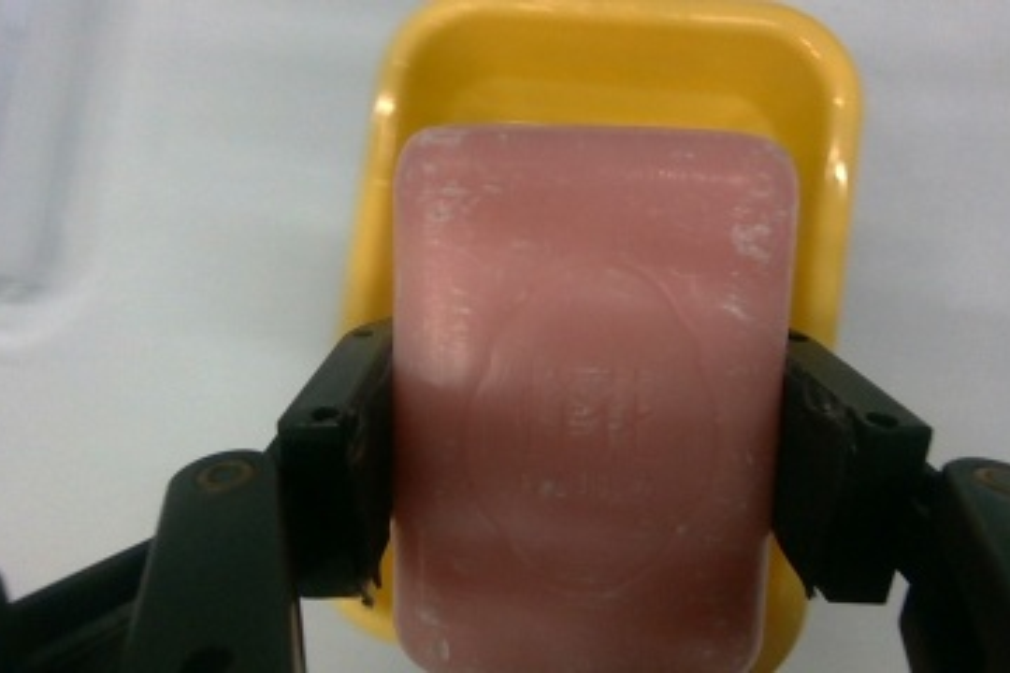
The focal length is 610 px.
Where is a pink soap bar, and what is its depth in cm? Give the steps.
Location: (596, 245)
Edge pixels: (396, 397), (777, 404)
Span in the image = √((777 - 396)² + (404 - 397)²) = 381 px
Real span ≈ 4.6 cm
Distance from the camera = focal length × real span / span in the image = 610 × 4.6 / 381 = 7.4 cm
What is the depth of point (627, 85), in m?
0.136
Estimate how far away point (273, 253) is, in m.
0.164
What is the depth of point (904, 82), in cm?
14.9
